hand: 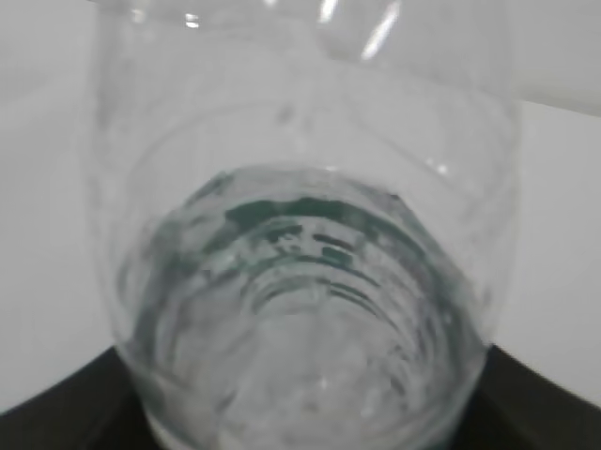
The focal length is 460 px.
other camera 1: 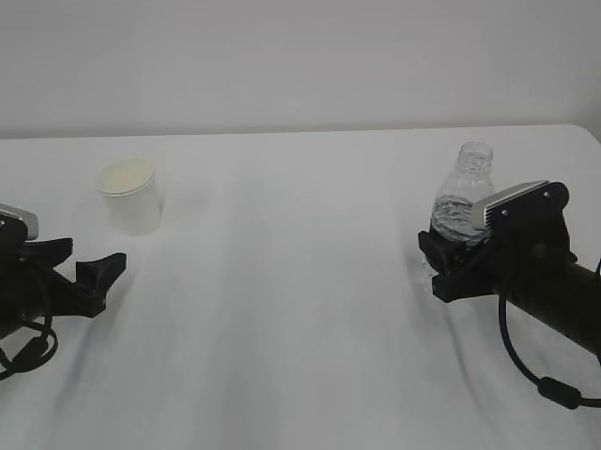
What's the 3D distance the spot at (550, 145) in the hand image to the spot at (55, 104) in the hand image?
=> Approximately 366 mm
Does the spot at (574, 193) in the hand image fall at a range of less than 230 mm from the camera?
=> No
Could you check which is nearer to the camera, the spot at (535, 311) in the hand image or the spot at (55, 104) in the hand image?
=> The spot at (535, 311) in the hand image
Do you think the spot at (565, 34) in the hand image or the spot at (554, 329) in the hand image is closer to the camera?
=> The spot at (554, 329) in the hand image
